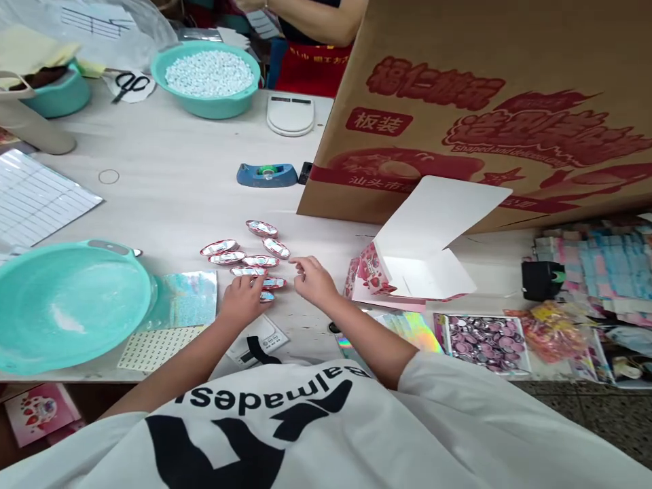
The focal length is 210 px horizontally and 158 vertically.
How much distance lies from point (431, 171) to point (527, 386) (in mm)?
1963

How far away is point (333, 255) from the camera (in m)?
0.662

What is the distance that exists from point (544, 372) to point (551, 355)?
0.237ft

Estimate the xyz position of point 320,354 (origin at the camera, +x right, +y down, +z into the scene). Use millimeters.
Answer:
(-19, 378, 559)

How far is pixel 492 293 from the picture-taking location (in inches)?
30.27

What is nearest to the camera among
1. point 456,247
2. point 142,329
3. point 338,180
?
point 338,180

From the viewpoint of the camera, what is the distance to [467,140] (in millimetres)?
312

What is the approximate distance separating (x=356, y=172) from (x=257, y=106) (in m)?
0.619

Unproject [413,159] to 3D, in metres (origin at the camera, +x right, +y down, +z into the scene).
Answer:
(0.135, -0.177, 0.357)

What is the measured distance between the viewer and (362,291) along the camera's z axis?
1.777ft

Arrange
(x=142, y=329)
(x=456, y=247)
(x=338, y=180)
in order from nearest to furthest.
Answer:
1. (x=338, y=180)
2. (x=142, y=329)
3. (x=456, y=247)

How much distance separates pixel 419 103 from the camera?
9.85 inches

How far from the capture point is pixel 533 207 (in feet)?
1.719

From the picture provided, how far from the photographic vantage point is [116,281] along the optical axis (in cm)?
47.9

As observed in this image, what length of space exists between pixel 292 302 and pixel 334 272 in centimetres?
17.4

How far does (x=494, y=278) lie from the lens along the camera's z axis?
0.789 m

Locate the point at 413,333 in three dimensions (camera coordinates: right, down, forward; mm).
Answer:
(233, 325, 630)

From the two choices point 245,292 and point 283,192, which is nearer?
point 245,292

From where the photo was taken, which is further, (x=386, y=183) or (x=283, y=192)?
(x=283, y=192)

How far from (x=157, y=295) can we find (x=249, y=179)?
485mm

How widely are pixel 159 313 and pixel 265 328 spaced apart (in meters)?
0.279

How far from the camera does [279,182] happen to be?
0.616m

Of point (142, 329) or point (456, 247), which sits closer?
point (142, 329)
